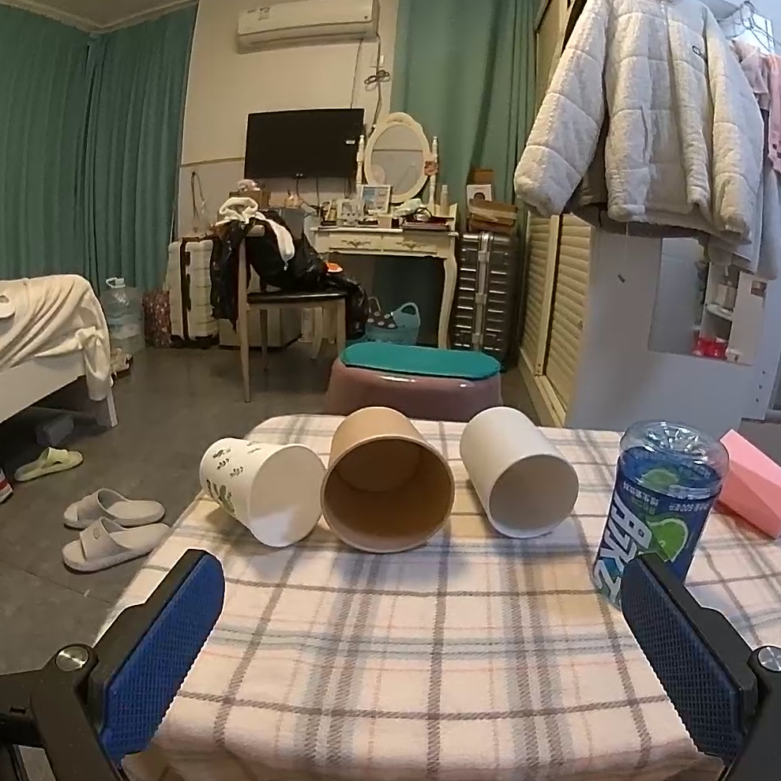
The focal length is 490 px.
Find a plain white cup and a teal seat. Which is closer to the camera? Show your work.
Plain white cup: at (524, 484), depth ≈ 34.2 cm
Teal seat: at (406, 359), depth ≈ 95.4 cm
Depths: 34.2 < 95.4
Closer to the camera: plain white cup
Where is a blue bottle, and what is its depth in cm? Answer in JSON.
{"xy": [669, 477], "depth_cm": 24.6}
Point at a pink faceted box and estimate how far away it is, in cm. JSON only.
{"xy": [761, 491], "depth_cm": 34.1}
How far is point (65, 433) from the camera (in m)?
1.505
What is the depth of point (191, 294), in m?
2.589
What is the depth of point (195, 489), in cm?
130.9
